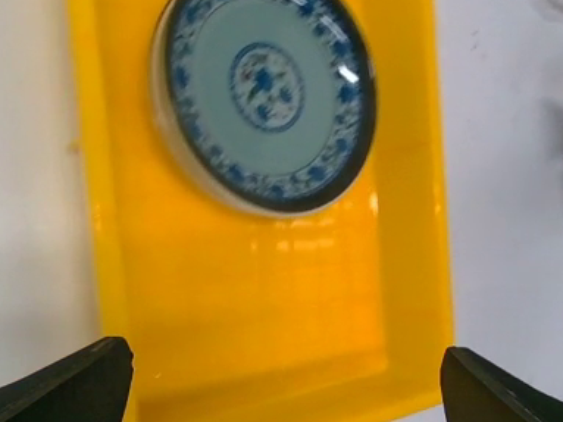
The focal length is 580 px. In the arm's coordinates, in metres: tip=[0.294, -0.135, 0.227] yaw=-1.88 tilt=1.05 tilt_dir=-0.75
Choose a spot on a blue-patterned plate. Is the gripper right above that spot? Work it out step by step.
Blue-patterned plate: at (262, 66)
Spot straight below the gripper: (69, 324)
Gap right in the picture: about 0.097 m
Gap up in the picture: about 0.154 m
Picture right, in the arm's axes = (cos(yaw), sin(yaw)) = (cos(-1.88), sin(-1.88)) = (-0.304, -0.953)
Picture up, in the arm's axes = (-sin(yaw), cos(yaw)) = (0.953, -0.304)
Move = gap right * picture right + gap up * picture up = 0.097 * (-0.304, -0.953) + 0.154 * (0.953, -0.304) = (0.117, -0.139) m
New position = tip + move = (0.294, -0.135) + (0.117, -0.139) = (0.411, -0.274) m
Distance to move = sqrt(0.117^2 + (-0.139)^2) = 0.182 m
Lined up (within 0.02 m)? 0.182 >= 0.02, so no
